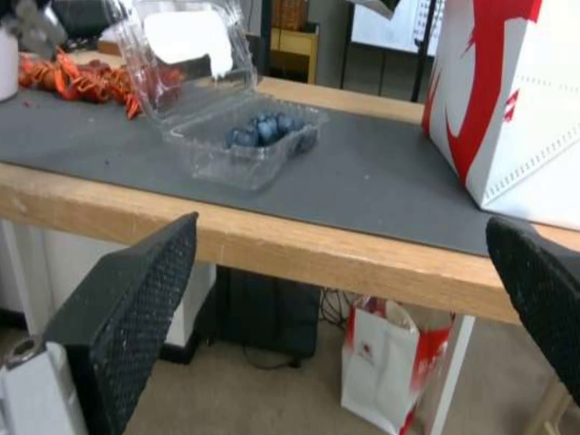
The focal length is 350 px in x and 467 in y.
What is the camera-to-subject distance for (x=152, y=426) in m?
1.035

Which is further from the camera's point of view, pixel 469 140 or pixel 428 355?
pixel 428 355

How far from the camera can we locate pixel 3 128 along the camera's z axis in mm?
365

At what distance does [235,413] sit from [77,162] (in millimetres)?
907

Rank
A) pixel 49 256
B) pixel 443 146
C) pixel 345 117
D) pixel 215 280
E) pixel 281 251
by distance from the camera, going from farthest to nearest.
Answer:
1. pixel 215 280
2. pixel 49 256
3. pixel 345 117
4. pixel 443 146
5. pixel 281 251

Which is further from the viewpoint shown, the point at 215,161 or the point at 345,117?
the point at 345,117

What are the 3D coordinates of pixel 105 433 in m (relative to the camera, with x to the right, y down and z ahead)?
(-0.039, 0.034, 0.076)

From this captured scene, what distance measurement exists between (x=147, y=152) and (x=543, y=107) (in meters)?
0.375

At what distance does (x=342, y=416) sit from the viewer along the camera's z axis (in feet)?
3.619

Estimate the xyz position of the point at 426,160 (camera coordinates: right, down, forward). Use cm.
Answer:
(17.7, -5.5, 43.9)

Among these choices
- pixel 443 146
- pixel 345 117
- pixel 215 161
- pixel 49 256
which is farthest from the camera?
pixel 49 256

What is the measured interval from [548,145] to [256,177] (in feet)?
0.875

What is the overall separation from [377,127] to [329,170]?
22.2 centimetres

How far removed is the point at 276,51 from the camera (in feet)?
7.741

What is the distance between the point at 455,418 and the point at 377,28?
1909 millimetres

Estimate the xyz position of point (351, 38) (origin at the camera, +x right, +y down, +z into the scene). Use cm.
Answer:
(43.1, -93.4, 237.9)

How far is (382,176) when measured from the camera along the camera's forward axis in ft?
1.236

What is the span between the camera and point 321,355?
1.285m

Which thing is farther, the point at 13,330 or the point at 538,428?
the point at 13,330

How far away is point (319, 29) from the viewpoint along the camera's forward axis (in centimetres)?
261.0

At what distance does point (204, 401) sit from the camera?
1.109m

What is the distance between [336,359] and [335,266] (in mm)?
1101

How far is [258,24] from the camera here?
1327 mm
